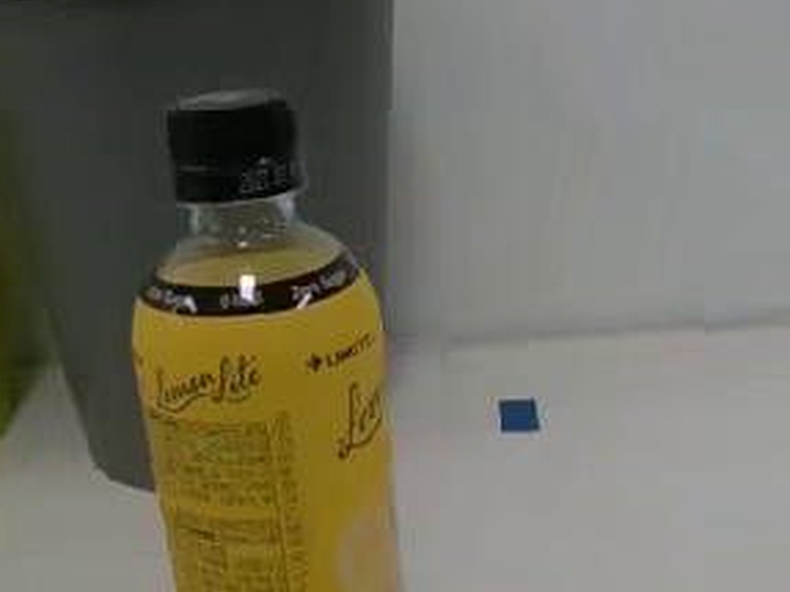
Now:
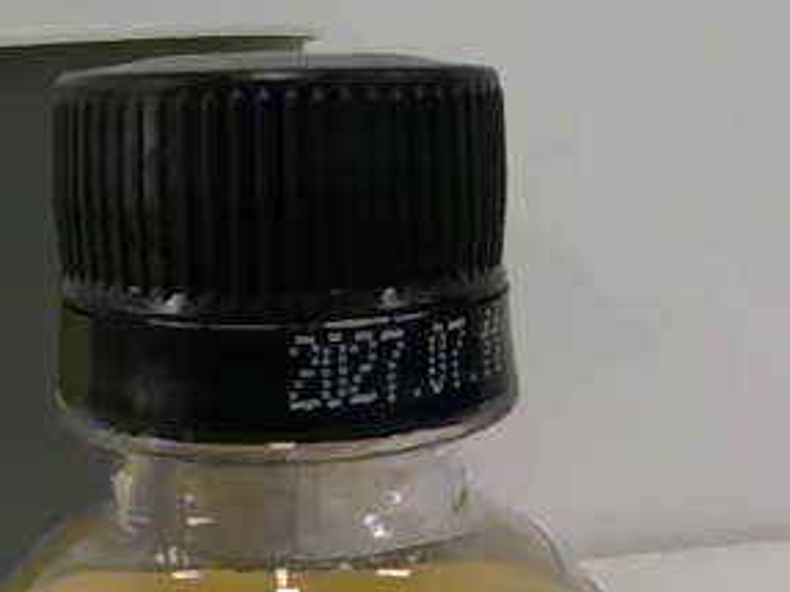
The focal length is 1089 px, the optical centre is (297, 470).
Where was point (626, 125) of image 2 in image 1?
out of view
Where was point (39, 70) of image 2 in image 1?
out of view
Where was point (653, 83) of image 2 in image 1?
out of view
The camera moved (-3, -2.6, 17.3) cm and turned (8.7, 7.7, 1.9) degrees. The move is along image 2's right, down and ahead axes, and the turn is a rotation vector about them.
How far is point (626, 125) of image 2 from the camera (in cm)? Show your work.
In image 1: out of view, so can't triangulate
Depth ≈ 43.1 cm
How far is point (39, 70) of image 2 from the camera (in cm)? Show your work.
In image 1: out of view, so can't triangulate
Depth ≈ 23.2 cm
